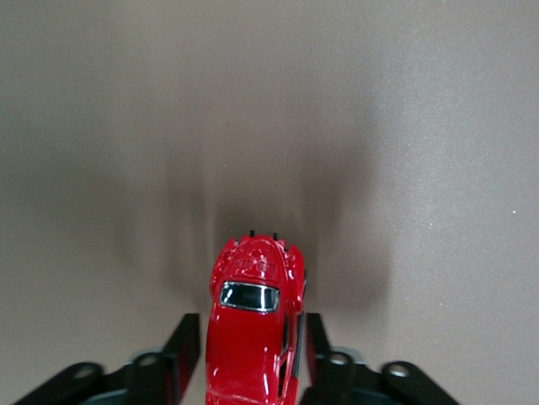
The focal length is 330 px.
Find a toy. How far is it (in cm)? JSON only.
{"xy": [257, 283], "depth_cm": 13.3}
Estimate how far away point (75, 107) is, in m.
0.173
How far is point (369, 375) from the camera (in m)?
0.105
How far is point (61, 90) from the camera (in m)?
0.173
